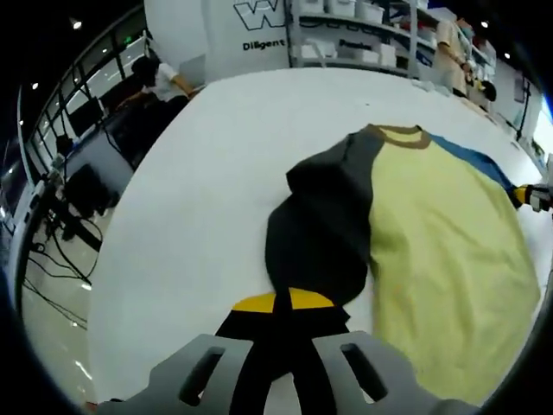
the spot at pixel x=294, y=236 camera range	14.0 centimeters
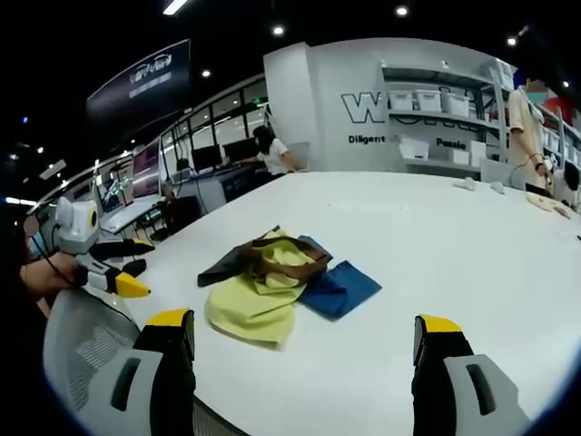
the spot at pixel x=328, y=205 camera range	62.2 centimeters
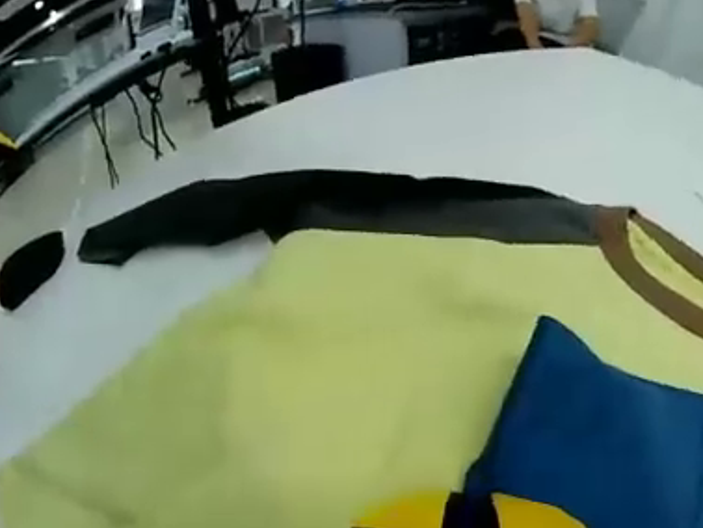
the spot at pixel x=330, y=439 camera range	13.3 centimeters
